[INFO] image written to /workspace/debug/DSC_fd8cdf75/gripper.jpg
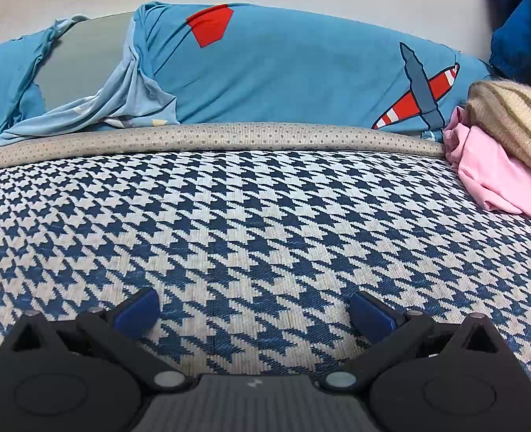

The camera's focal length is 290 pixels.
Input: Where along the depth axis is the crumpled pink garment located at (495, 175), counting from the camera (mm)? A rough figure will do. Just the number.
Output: 254
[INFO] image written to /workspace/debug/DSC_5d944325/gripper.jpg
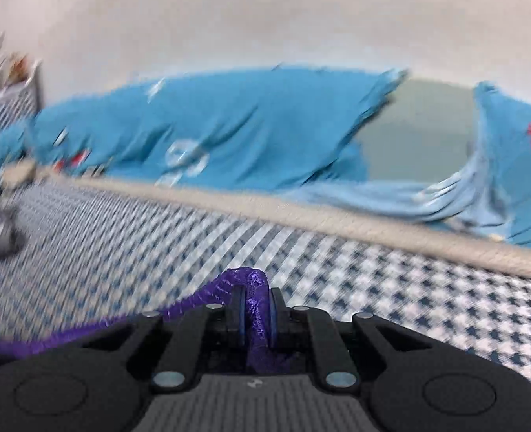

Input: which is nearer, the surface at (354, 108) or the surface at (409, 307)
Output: surface at (409, 307)
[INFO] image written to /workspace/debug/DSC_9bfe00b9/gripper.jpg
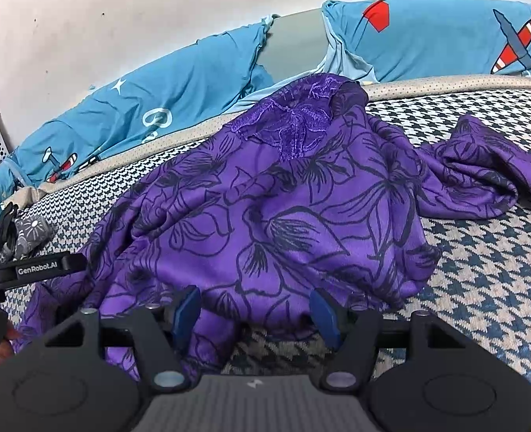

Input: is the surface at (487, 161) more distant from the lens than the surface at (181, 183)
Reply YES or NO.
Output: NO.
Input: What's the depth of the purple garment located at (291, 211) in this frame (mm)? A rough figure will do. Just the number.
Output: 220
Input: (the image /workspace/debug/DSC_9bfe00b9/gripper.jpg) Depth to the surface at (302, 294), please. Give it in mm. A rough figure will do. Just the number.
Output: 167
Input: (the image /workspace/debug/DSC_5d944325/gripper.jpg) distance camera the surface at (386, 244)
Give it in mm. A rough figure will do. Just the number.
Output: 289
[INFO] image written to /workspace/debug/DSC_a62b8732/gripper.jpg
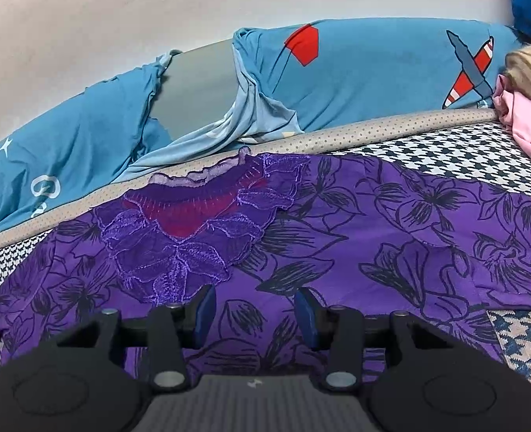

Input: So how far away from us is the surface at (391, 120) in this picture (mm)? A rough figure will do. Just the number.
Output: 385
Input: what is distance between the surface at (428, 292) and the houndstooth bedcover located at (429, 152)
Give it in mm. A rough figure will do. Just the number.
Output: 220
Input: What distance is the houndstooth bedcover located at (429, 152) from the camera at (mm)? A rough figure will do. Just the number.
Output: 328
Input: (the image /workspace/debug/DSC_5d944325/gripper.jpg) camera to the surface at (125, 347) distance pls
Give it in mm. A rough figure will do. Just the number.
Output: 63
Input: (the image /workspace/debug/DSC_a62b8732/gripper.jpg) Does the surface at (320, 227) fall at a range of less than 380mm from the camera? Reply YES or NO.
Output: YES.
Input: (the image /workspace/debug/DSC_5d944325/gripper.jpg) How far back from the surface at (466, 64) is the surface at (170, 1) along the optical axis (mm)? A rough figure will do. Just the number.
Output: 122
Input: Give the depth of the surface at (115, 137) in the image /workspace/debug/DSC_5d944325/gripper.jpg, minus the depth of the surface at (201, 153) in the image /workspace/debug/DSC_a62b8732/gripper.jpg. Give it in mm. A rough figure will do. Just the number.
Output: 82
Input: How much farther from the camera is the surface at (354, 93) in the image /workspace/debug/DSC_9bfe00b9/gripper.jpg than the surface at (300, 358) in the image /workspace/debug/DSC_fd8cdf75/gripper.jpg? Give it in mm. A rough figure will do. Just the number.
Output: 149
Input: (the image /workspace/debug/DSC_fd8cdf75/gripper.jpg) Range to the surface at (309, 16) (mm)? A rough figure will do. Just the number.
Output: 313
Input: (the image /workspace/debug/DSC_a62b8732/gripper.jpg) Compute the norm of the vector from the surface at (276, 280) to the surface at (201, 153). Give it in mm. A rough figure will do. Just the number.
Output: 227
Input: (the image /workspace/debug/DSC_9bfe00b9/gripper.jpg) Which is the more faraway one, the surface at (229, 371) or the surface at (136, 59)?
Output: surface at (136, 59)
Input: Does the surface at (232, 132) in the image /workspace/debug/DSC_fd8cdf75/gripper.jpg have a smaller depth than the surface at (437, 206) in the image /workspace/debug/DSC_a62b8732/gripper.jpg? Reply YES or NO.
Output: NO.
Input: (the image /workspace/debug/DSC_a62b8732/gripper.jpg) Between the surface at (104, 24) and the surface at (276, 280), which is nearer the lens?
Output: surface at (276, 280)
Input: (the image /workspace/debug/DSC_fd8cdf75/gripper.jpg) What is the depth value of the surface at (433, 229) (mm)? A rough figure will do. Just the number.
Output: 208
